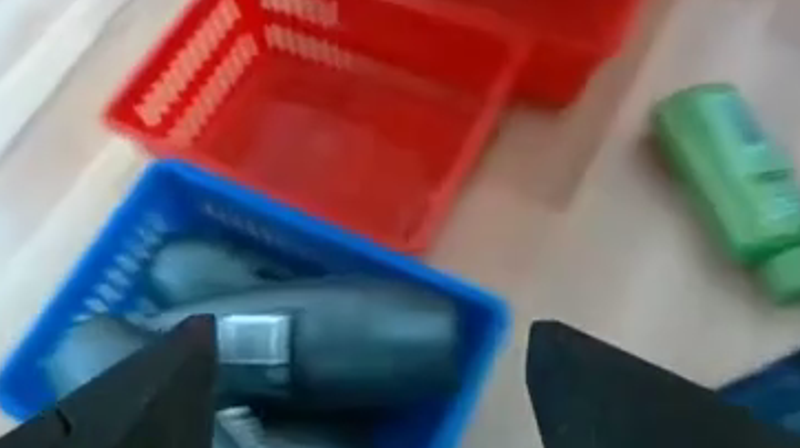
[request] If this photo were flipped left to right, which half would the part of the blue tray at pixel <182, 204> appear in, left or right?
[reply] right
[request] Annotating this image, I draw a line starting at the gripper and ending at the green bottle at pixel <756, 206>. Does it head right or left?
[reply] right
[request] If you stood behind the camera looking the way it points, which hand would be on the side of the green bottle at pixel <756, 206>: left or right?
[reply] right
